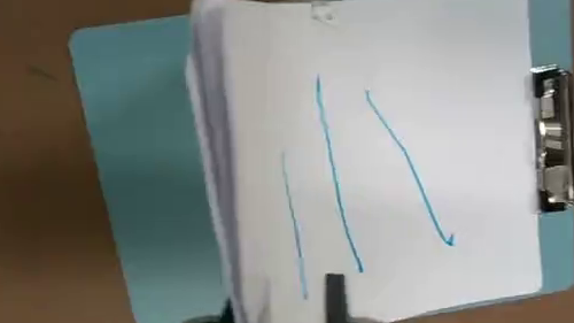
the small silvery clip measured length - 10.0 cm.
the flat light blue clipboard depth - 27.4 cm.
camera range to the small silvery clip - 29.8 cm.
